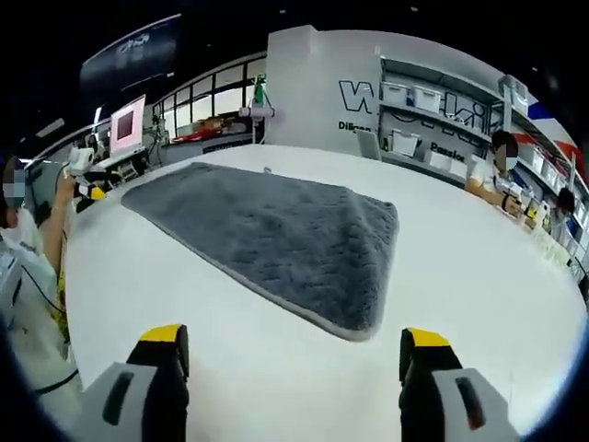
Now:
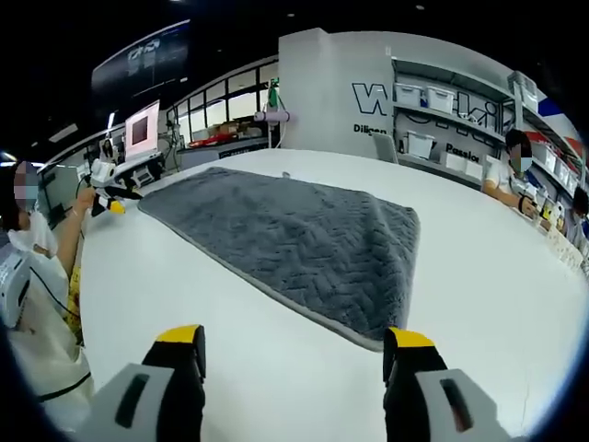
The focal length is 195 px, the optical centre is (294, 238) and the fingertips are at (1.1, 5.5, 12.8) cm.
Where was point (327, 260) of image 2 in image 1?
[302, 252]
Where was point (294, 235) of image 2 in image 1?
[271, 228]
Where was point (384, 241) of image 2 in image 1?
[359, 234]
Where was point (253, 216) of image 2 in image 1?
[232, 210]
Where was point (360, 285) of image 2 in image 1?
[334, 276]
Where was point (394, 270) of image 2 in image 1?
[368, 261]
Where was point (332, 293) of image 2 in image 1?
[306, 283]
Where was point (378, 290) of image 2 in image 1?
[352, 281]
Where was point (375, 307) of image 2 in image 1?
[349, 297]
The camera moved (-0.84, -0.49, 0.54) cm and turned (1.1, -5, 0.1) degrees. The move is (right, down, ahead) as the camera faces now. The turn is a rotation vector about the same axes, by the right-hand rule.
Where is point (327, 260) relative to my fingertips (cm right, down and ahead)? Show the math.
Same point in image 1: (302, 252)
Lens distortion: small
With the camera's turn undone = (302, 252) rotated by (-1.1, 5, -0.1) degrees = (319, 256)
Shift in x = 319 − 327 = -8 px, too small to triangulate
Estimated depth ≈ 22.7 cm
Right of the camera = (x − centre x) × depth ÷ focal length = (327 − 294) × 22.7 ÷ 195 = 3.8 cm
Down from the camera = (y − centre y) × depth ÷ focal length = (260 − 238) × 22.7 ÷ 195 = 2.6 cm
Offset = (right, down, depth) − fingertips = (3.8, 2.6, 22.7) − (1.1, 5.5, 12.8) = (2.7, -2.9, 9.9) cm
Would closing now pinch that exact spot? no
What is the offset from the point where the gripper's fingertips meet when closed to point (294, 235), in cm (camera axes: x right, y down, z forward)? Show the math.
Same point in image 1: (271, 228)
Lens distortion: small
With the camera's turn undone = (271, 228) rotated by (-1.1, 5, -0.1) degrees = (288, 232)
Shift in x = 288 − 294 = -6 px, too small to triangulate
Estimated depth ≈ 26.9 cm
Right of the camera = (x − centre x) × depth ÷ focal length = (294 − 294) × 26.9 ÷ 195 = 0.0 cm
Down from the camera = (y − centre y) × depth ÷ focal length = (235 − 238) × 26.9 ÷ 195 = -0.4 cm
Offset = (right, down, depth) − fingertips = (0.0, -0.4, 26.9) − (1.1, 5.5, 12.8) = (-1.1, -5.9, 14.1) cm
Would closing now pinch that exact spot? no
